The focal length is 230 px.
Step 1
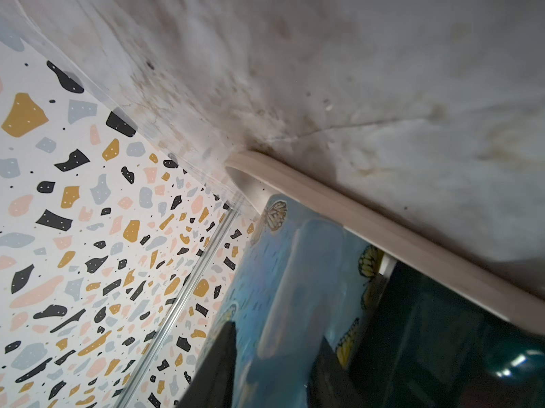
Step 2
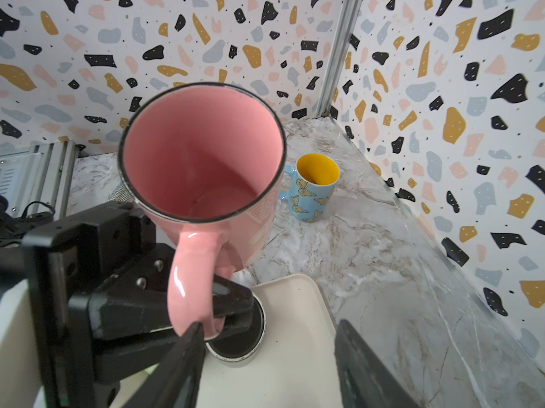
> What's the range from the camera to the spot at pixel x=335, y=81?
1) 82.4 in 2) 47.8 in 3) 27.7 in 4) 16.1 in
3
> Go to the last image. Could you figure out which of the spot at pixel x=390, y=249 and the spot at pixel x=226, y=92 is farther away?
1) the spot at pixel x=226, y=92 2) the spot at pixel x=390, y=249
2
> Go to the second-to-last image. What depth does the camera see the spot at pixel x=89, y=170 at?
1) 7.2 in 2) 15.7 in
2
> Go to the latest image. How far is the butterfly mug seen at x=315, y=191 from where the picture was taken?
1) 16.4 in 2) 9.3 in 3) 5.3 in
1
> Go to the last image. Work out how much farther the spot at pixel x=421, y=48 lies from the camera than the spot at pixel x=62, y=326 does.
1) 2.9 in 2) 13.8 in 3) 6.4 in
2
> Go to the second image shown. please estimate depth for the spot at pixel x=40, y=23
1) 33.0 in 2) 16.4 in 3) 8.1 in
2
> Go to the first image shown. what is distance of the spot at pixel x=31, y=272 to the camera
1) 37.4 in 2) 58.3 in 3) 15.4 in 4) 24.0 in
3
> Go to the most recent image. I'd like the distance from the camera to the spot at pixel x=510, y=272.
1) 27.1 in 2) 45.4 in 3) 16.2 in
3
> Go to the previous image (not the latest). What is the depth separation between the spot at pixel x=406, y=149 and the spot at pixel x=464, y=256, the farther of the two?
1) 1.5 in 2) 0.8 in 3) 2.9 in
1
